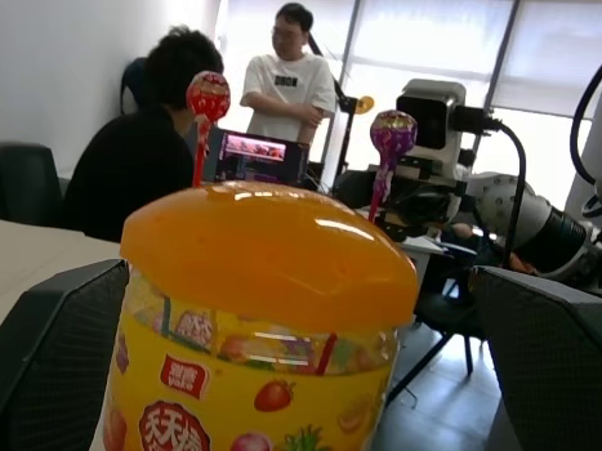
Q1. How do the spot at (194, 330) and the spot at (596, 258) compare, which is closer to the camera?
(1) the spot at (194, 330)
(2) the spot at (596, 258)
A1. 1

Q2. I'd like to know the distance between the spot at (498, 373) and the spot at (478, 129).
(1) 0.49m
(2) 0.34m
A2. 2

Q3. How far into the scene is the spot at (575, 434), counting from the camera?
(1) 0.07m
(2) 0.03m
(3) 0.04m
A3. 1

